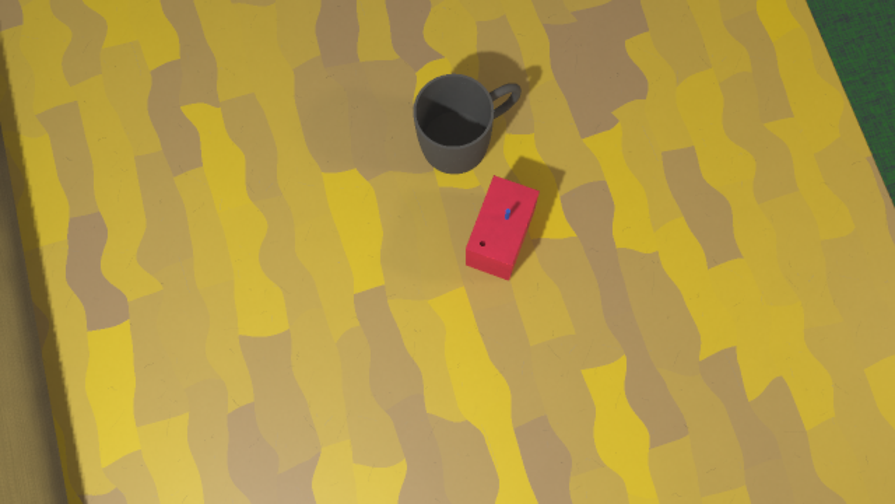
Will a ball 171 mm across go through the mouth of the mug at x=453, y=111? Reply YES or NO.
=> NO
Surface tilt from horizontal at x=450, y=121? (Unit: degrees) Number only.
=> 1
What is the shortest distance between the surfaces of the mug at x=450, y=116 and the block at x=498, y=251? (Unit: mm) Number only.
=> 34
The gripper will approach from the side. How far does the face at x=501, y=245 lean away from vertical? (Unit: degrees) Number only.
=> 90
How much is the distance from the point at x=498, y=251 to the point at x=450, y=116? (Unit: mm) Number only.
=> 194
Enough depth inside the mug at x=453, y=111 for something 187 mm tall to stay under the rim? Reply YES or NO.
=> NO
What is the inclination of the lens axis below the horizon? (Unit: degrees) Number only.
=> 76
